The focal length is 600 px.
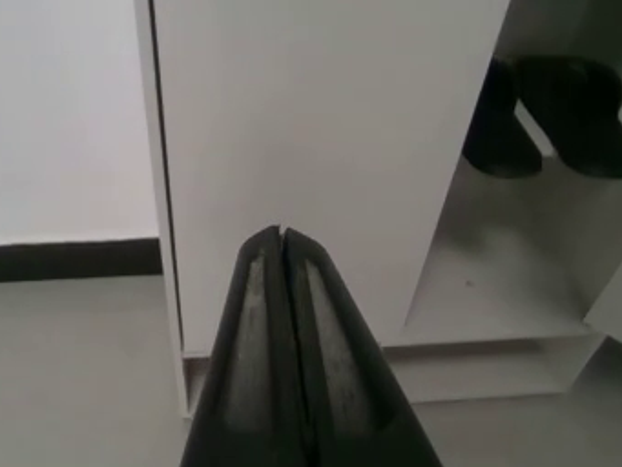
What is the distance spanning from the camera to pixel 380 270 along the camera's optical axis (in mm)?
558

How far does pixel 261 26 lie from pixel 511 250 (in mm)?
500

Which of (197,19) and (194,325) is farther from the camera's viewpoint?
(194,325)

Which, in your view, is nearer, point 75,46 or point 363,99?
point 363,99

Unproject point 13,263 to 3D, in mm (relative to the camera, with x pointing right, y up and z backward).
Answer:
(-411, -41, -783)

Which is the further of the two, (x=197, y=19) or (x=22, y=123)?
(x=22, y=123)

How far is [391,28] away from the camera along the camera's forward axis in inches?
15.95

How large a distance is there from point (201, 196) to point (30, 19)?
12.37 inches

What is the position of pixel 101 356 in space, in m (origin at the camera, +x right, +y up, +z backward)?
(-0.270, -0.158, -0.735)

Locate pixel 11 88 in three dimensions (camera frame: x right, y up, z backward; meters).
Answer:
(-0.332, 0.162, -0.639)

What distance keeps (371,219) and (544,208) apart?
380 millimetres

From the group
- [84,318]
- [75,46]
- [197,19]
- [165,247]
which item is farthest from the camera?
[84,318]

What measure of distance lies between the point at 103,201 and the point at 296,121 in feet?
1.364

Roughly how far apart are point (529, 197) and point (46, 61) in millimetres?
622

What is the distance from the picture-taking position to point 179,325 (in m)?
0.545

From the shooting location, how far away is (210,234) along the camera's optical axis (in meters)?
0.483

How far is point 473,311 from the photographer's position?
0.698 m

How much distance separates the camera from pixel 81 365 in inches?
28.45

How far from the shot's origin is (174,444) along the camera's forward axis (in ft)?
2.169

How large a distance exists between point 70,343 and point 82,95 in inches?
12.43

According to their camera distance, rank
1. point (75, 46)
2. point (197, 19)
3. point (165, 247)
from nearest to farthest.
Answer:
1. point (197, 19)
2. point (165, 247)
3. point (75, 46)

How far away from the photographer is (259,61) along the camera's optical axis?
39.7cm

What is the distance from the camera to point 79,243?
785mm
